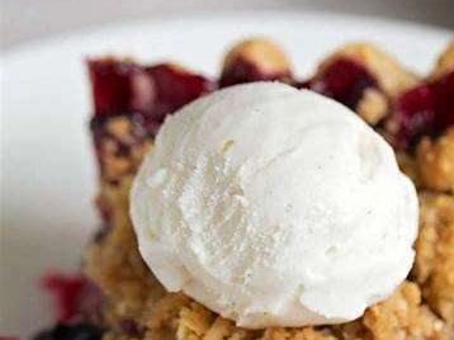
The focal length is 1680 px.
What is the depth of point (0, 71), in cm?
46.3
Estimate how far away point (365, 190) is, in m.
0.326
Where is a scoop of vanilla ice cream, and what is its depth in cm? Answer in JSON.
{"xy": [275, 207], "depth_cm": 32.2}
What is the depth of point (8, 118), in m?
0.458
